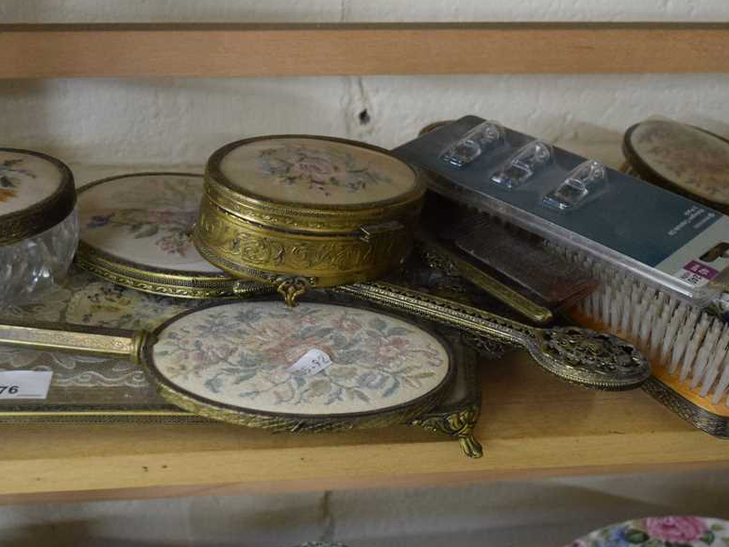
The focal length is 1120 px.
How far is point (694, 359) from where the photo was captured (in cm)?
61

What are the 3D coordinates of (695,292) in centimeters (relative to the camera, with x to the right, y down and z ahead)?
(18, 1, 59)

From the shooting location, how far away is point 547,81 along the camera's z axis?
92 cm

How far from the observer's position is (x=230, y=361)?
1.94 ft

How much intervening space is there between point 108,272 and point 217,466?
17cm

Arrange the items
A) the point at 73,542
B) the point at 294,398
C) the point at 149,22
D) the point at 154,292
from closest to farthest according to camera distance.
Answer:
the point at 294,398
the point at 154,292
the point at 149,22
the point at 73,542

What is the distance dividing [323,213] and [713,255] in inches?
8.6

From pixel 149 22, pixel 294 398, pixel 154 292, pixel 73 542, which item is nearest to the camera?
pixel 294 398

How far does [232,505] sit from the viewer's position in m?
1.09

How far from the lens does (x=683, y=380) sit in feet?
1.98

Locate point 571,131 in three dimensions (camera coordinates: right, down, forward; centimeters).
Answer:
(18, -12, 95)

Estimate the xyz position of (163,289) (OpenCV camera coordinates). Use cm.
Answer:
(-12, 1, 67)

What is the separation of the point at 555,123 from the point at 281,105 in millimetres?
231

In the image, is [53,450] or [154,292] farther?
[154,292]

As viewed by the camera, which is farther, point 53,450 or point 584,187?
point 584,187

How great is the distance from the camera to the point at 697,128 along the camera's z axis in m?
0.85

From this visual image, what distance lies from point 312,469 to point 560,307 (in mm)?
169

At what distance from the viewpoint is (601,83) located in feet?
3.04

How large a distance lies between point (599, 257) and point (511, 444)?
0.40 ft

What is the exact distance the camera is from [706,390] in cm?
59

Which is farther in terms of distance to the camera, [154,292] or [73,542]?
[73,542]

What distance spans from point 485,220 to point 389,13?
0.85 ft

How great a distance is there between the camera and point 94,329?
62 centimetres
